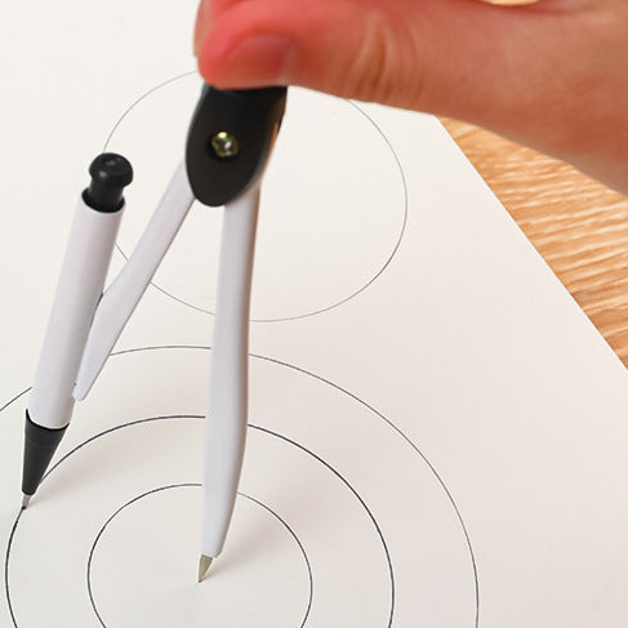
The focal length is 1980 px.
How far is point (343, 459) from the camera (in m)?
0.419
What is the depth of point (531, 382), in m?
0.434
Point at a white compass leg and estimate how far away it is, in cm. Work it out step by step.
Position in the image: (228, 374)
Endpoints: (201, 571), (252, 188)
Apparent span = √((252 − 201)² + (571 − 188)²) = 386 px
Physical span ≈ 7.0 cm
Depth = focal length × physical span / apparent span = 1980 × 7.0 / 386 = 35.9 cm
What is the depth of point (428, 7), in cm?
33.8
